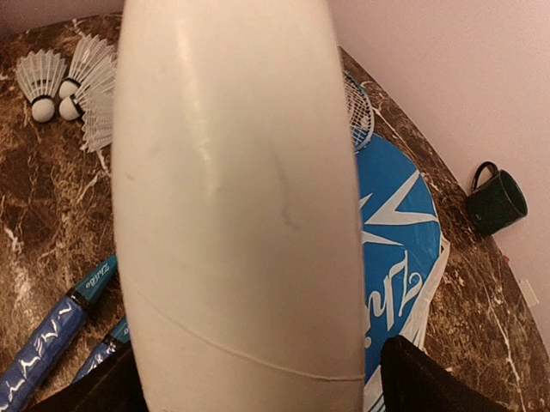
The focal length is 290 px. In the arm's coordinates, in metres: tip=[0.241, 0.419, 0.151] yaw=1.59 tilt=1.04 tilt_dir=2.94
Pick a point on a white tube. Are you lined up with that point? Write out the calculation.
White tube: at (235, 180)
Where the gripper would land if lowered vertically: (268, 355)
Gap right in the picture ≈ -0.027 m
Gap up in the picture ≈ 0.029 m
Picture right, in the arm's axes = (cos(yaw), sin(yaw)) = (cos(1.59), sin(1.59)) = (-0.019, 1.000)
Picture up, in the arm's axes = (-sin(yaw), cos(yaw)) = (-1.000, -0.019)
Move = gap right × picture right + gap up × picture up = -0.027 × (-0.019, 1.000) + 0.029 × (-1.000, -0.019) = (-0.028, -0.028) m
New position = tip + move = (0.241, 0.419) + (-0.028, -0.028) = (0.213, 0.391) m
Length of the move = √((-0.028)² + (-0.028)²) = 0.040 m
Lined up (within 0.02 m)? 0.040 ≥ 0.02, so no
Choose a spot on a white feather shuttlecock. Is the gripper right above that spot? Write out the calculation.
White feather shuttlecock: at (98, 116)
Where the gripper would land if lowered vertically: (268, 355)
Gap right in the picture ≈ -0.140 m
Gap up in the picture ≈ 0.208 m
Picture right, in the arm's axes = (cos(yaw), sin(yaw)) = (cos(1.59), sin(1.59)) = (-0.019, 1.000)
Picture up, in the arm's axes = (-sin(yaw), cos(yaw)) = (-1.000, -0.019)
Move = gap right × picture right + gap up × picture up = -0.140 × (-0.019, 1.000) + 0.208 × (-1.000, -0.019) = (-0.205, -0.144) m
New position = tip + move = (0.241, 0.419) + (-0.205, -0.144) = (0.036, 0.275) m
Length of the move = √((-0.205)² + (-0.144)²) = 0.251 m
Lined up (within 0.02 m)? 0.251 ≥ 0.02, so no
